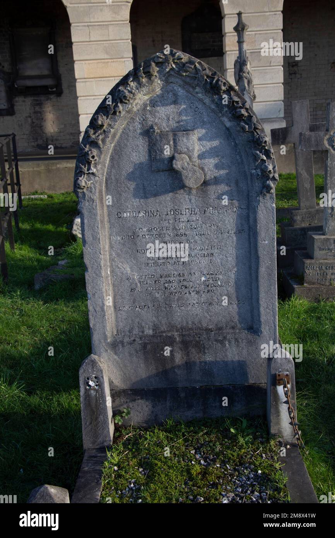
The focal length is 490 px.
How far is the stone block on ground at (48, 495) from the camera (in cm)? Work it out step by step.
Edge pixels: (29, 496), (69, 496)
Real size ≈ 18.3 cm
Apparent size = 69 - 29 = 40 px
Depth = focal length · real size / apparent size = 490 · 18.3 / 40 = 224.2 cm
